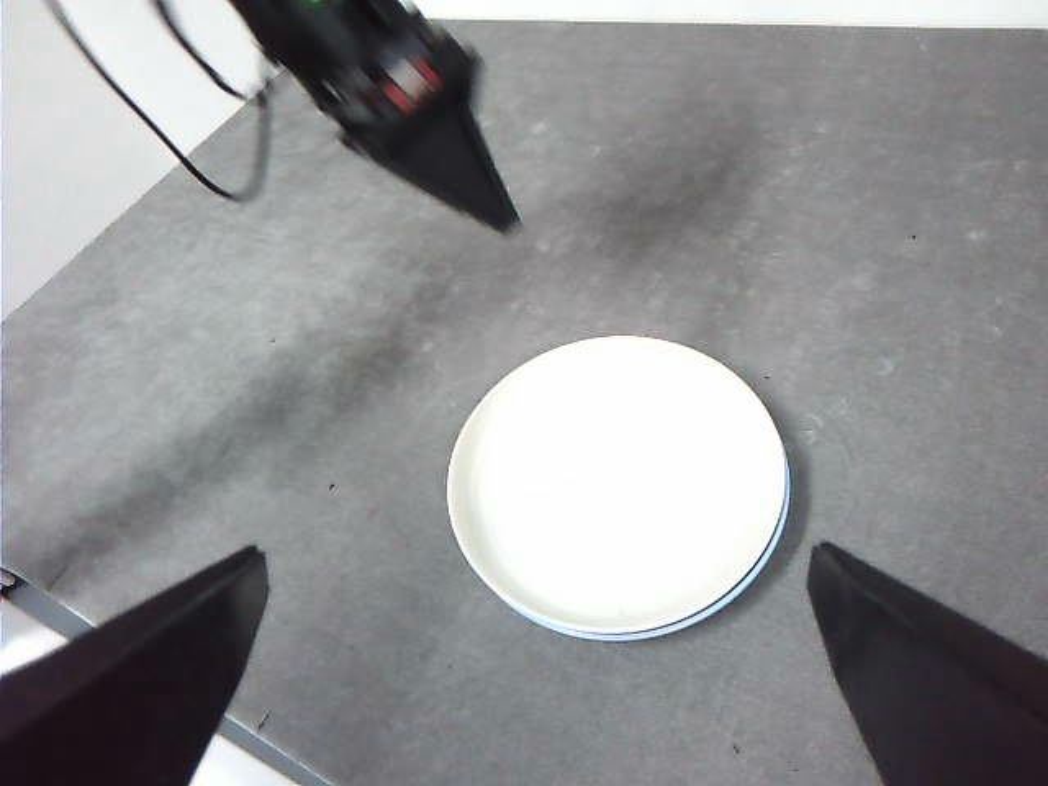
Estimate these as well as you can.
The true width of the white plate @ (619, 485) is 201 mm.
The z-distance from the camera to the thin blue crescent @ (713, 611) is 388 mm.
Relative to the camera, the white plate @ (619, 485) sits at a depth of 468 mm.
